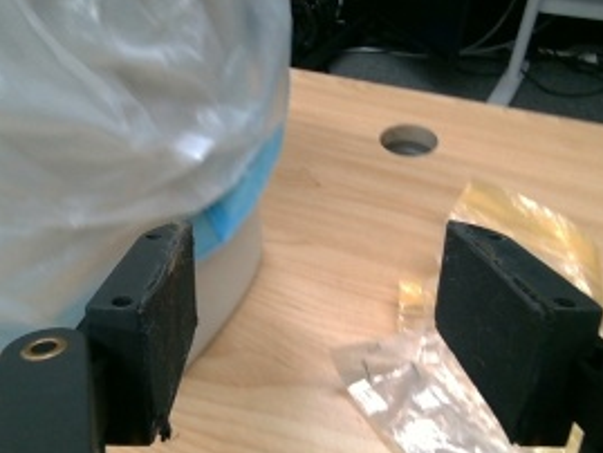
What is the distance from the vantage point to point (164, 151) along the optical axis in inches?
6.54

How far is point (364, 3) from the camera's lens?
6.294 ft

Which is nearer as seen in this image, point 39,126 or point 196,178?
point 39,126

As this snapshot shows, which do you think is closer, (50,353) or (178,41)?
(50,353)

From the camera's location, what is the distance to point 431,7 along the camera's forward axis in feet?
5.386

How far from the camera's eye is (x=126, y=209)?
0.551 feet

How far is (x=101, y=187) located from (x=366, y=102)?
368 mm

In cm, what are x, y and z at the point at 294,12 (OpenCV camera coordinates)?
(-2.6, -73.1, 168.8)

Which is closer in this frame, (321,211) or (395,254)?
(395,254)

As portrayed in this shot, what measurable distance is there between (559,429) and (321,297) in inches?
9.22

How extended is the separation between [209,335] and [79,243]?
0.134m

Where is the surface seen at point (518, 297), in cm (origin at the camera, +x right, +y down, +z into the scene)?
(3.5, 1.1, 8.0)

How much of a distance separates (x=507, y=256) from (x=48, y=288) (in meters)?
0.149

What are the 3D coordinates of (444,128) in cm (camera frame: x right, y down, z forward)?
(12.7, -8.7, 44.5)

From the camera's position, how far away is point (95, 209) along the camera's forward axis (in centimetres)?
15.9

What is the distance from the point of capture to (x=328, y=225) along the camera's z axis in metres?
0.360

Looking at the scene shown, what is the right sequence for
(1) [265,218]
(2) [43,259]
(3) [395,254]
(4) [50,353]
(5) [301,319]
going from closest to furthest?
(4) [50,353] → (2) [43,259] → (5) [301,319] → (3) [395,254] → (1) [265,218]

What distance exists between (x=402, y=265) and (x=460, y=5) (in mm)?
1443

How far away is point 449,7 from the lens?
156.7 cm

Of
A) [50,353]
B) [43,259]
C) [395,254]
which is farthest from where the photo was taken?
[395,254]

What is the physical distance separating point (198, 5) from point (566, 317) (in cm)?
14.7

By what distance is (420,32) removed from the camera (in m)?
1.754

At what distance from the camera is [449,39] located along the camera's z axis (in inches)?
64.16
